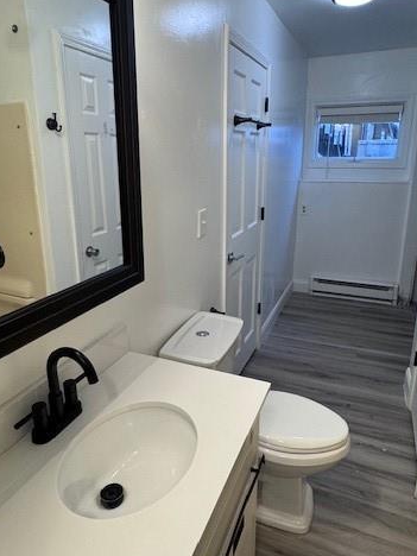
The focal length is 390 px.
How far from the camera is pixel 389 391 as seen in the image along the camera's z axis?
263cm

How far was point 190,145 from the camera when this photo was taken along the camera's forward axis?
1.61 meters

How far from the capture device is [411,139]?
147 inches

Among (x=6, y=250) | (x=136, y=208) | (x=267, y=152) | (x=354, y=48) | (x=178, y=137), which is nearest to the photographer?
(x=6, y=250)

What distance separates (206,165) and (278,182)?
1.62 metres

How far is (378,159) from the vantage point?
396 cm

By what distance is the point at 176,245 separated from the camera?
1.59 m

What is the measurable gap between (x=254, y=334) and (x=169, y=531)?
229cm

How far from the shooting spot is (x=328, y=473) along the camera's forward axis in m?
1.99

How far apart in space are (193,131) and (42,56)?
32.2 inches

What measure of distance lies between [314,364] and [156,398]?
2.07 metres

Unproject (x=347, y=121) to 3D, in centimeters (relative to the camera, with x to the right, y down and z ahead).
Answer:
(142, -161, 398)

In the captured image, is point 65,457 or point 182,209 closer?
point 65,457

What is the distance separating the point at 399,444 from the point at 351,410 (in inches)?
12.7

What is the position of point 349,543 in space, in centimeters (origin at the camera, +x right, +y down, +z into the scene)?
(57, 106, 164)

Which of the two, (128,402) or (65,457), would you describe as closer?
(65,457)

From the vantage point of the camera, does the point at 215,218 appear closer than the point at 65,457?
No

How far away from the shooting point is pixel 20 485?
811 millimetres

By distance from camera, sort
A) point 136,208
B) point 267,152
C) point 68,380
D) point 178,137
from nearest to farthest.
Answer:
point 68,380
point 136,208
point 178,137
point 267,152

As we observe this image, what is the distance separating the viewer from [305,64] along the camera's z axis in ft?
12.2

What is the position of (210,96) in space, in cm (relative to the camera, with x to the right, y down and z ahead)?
(1, -83, 175)

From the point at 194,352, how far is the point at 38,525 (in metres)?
0.82

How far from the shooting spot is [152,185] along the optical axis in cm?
136
